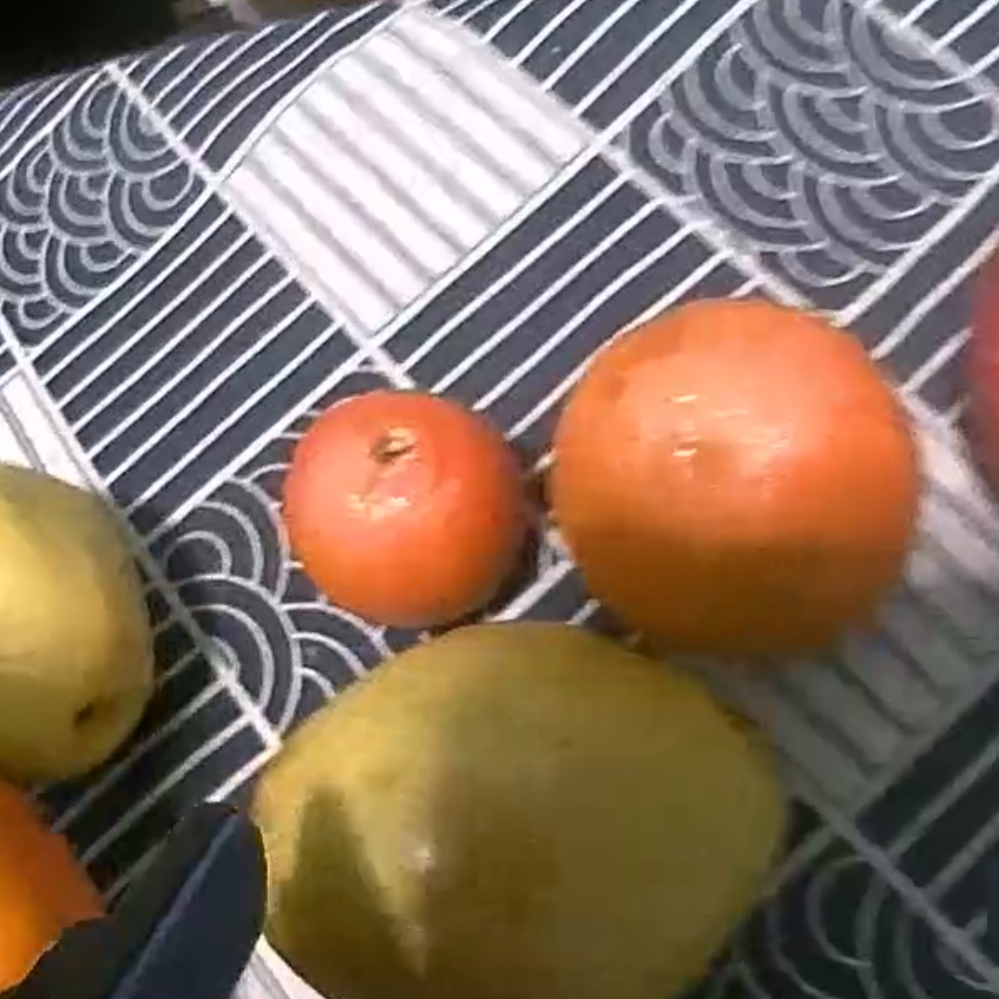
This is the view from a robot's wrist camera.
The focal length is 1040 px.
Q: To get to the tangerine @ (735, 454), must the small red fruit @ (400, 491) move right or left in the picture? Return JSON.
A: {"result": "right"}
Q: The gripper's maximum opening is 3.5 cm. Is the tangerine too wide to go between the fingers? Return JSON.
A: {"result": true}
